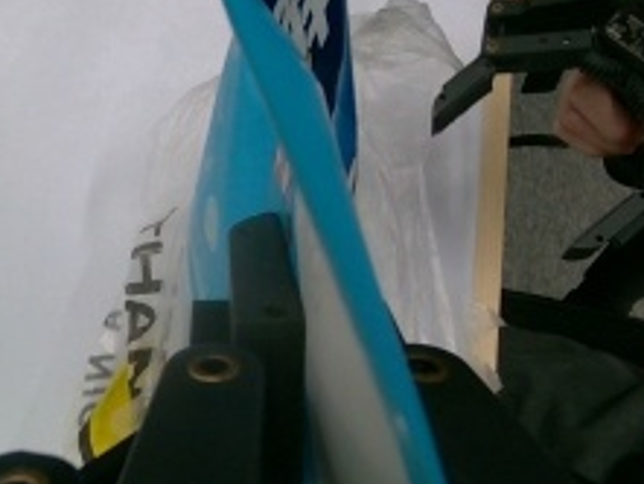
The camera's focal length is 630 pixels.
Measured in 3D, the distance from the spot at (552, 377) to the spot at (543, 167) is 906 mm.
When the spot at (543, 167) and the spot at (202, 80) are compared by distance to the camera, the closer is the spot at (202, 80).
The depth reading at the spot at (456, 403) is 71 mm.
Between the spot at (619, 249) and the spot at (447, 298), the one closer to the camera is the spot at (447, 298).
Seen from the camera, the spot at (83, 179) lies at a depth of 380 mm.
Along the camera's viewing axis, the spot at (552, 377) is 468 mm out.
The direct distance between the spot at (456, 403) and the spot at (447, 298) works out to 337 mm.
